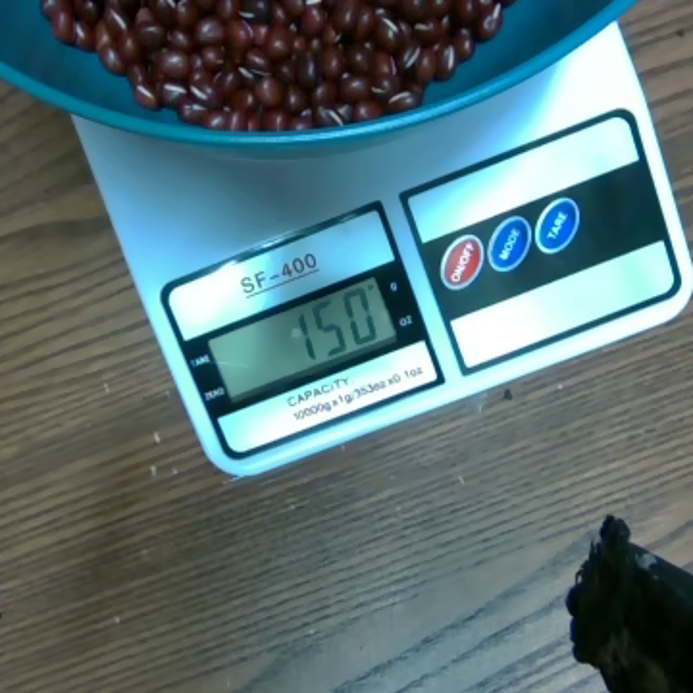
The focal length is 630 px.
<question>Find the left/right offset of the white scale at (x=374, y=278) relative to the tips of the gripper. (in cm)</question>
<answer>right 2.3 cm</answer>
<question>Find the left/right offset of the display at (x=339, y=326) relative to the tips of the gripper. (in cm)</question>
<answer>right 1.3 cm</answer>
